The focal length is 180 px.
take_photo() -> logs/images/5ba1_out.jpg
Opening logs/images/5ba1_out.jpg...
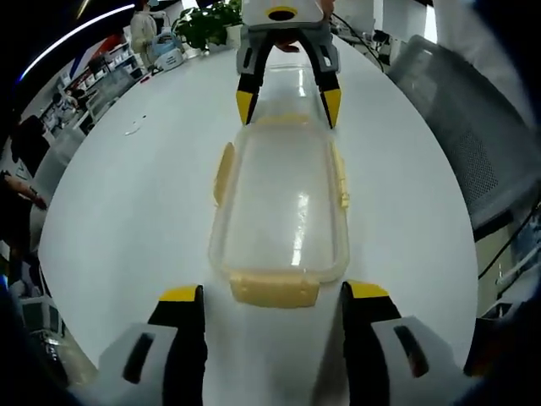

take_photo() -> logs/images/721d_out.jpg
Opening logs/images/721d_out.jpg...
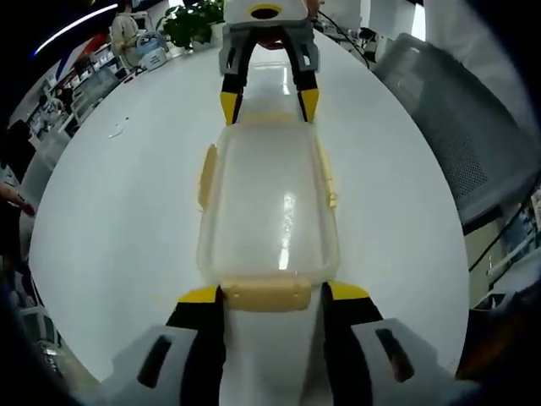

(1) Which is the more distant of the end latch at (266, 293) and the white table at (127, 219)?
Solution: The white table.
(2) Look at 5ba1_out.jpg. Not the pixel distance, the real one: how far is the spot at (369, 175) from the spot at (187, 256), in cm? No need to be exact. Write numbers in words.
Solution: Nineteen centimetres.
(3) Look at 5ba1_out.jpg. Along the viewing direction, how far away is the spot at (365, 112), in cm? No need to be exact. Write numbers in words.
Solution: Twenty-two centimetres.
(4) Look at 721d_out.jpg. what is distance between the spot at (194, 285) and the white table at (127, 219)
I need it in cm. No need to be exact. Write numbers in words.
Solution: Twelve centimetres.
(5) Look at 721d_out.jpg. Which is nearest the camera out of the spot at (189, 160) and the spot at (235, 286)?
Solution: The spot at (235, 286).
